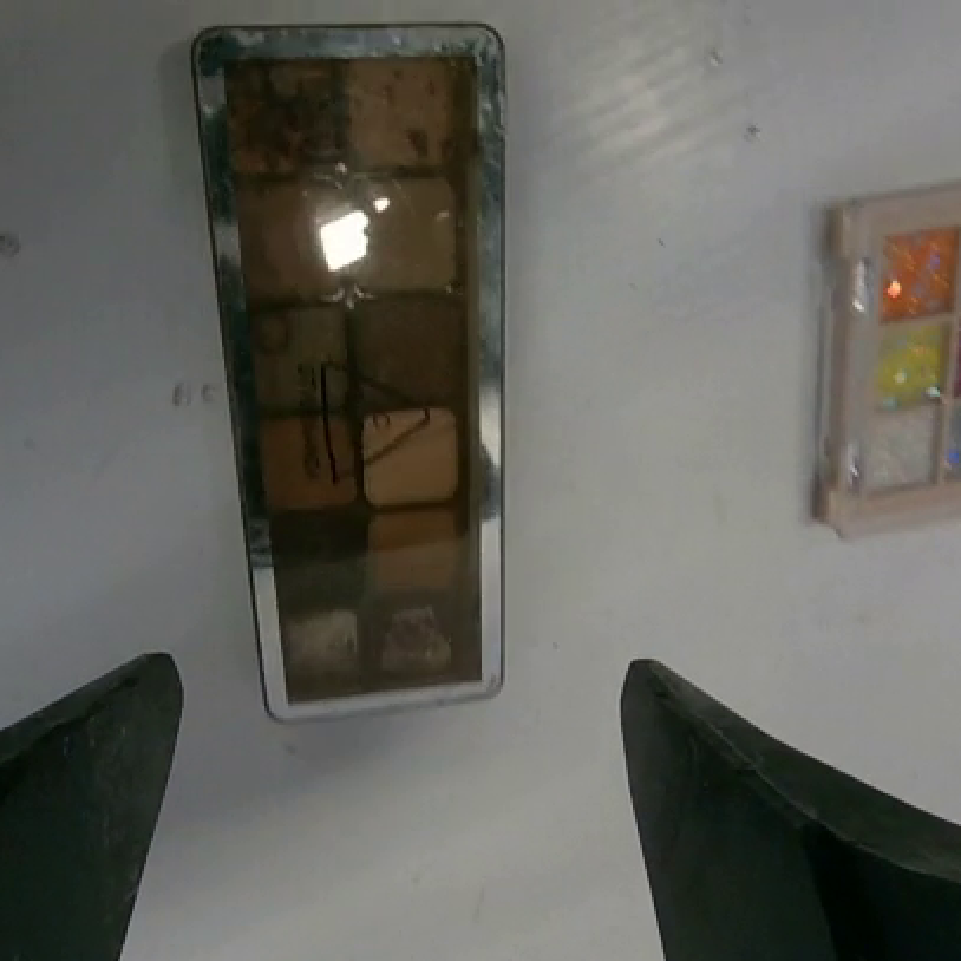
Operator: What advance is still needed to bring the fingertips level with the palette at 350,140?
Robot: 7.6 cm
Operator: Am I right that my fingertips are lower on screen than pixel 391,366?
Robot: Yes
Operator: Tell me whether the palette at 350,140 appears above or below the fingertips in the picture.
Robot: Above
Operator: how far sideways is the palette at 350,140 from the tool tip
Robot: Left 0.9 cm
